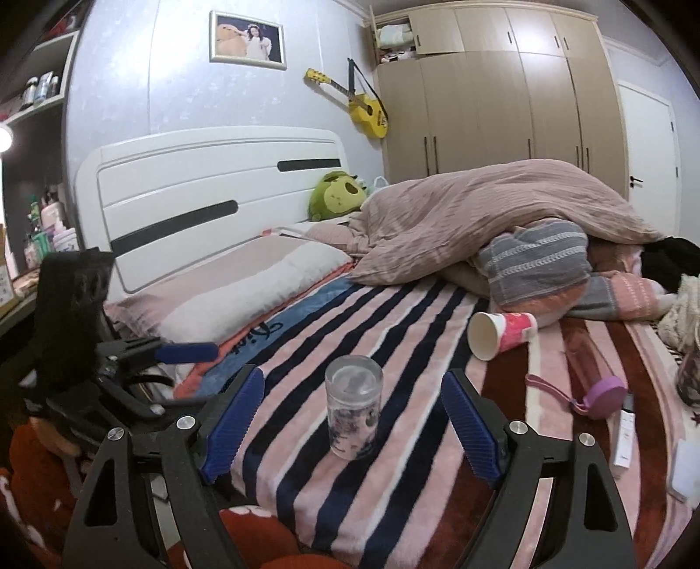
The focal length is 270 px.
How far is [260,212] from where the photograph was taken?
3.479ft

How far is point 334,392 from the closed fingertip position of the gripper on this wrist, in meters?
0.134

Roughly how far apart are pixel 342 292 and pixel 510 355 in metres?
0.459

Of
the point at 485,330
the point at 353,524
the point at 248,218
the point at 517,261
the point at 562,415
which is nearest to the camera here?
the point at 353,524

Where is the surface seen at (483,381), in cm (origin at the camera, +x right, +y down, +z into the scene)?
(20.6, 12.9, 36.4)

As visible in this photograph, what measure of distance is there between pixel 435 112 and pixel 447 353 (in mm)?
2101

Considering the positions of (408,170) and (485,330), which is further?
(408,170)

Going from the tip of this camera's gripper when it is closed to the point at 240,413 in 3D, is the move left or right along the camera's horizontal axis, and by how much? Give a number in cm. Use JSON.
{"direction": "left", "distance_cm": 4.4}

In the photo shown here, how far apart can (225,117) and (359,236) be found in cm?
85.7

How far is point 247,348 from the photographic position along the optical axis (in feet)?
1.698

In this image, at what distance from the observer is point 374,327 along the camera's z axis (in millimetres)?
548

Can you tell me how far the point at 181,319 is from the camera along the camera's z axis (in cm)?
46.0

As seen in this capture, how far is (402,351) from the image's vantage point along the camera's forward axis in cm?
47.1

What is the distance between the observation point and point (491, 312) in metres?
0.552

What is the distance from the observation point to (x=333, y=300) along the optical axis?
0.688 meters

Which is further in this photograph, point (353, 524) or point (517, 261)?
point (517, 261)

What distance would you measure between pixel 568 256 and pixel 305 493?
0.591 metres

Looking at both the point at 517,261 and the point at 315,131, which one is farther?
the point at 315,131

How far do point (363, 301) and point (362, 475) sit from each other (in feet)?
1.456

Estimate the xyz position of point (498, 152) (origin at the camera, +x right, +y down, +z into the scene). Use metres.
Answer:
(1.137, -1.114, 1.609)

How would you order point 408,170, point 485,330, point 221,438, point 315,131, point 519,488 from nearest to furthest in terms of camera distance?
point 519,488, point 221,438, point 485,330, point 315,131, point 408,170

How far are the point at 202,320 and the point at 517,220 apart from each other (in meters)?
0.709

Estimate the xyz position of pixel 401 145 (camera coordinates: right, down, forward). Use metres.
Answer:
(0.446, -1.293, 2.006)

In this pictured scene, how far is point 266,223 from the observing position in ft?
3.591

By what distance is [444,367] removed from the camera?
1.361 ft

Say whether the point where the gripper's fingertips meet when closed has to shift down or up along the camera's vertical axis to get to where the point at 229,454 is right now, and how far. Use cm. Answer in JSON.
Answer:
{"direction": "down", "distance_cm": 2.0}

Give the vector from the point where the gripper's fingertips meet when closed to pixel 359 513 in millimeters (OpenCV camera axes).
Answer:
(10, 207, 103)
